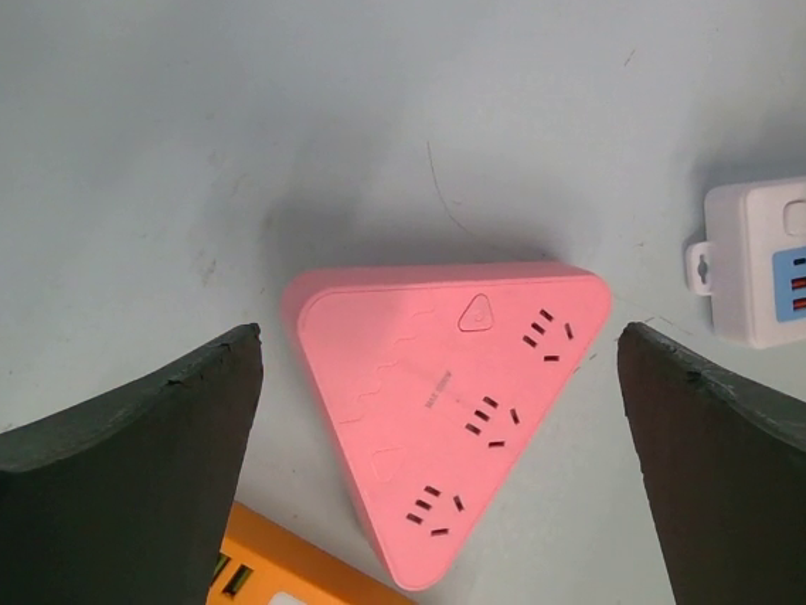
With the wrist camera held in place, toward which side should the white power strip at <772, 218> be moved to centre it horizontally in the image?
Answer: left
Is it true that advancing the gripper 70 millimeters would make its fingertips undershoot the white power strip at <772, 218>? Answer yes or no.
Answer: yes
